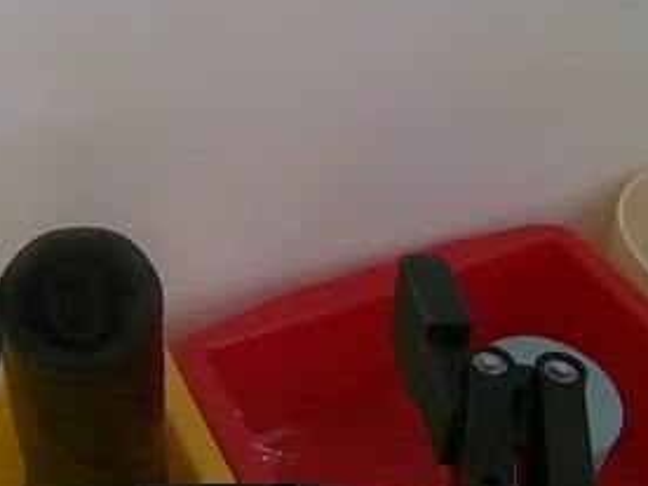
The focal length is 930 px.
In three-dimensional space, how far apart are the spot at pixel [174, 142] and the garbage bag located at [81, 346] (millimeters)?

About 104 mm.

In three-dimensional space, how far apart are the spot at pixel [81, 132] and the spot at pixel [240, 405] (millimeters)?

About 140 mm.

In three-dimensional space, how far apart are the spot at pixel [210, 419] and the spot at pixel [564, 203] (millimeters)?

About 194 mm.

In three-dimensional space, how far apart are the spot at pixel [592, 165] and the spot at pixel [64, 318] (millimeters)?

About 273 mm.

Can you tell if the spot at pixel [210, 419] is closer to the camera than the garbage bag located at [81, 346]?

Nope.

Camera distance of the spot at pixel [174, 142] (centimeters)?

About 30.1 cm.

